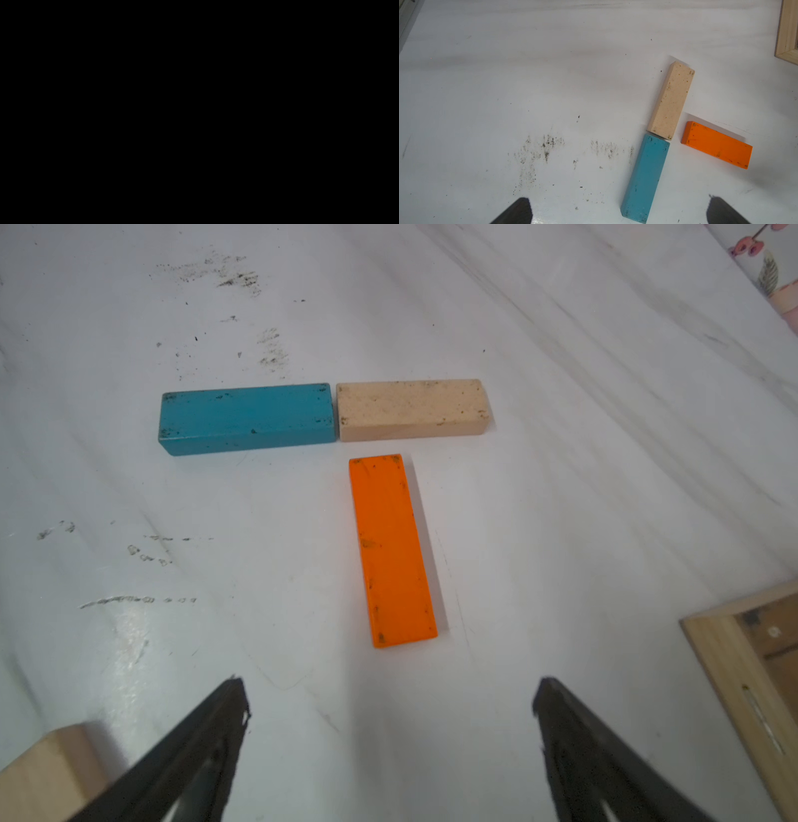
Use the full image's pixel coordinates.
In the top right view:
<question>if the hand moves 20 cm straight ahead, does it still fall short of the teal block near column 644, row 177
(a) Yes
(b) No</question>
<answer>(b)</answer>
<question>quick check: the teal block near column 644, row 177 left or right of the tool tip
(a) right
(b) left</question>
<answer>(a)</answer>
